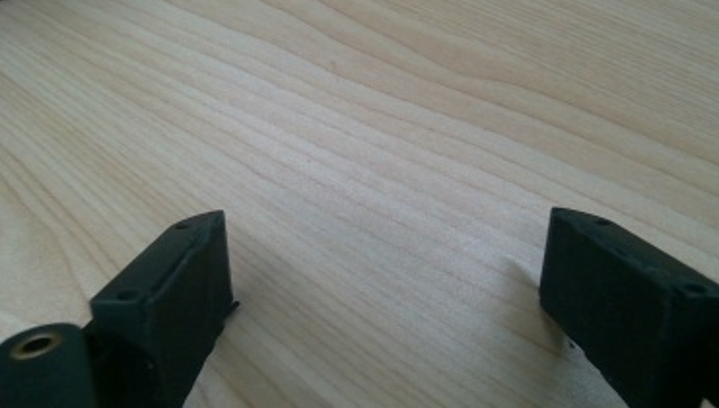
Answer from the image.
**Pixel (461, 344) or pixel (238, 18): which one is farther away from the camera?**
pixel (238, 18)

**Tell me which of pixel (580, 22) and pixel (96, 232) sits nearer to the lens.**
pixel (96, 232)

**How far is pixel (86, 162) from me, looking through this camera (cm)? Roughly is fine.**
~12 centimetres

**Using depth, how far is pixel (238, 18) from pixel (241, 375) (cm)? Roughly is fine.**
~12 centimetres

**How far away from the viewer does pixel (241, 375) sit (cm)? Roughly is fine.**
~10 centimetres

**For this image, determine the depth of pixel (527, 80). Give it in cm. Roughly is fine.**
~14 centimetres

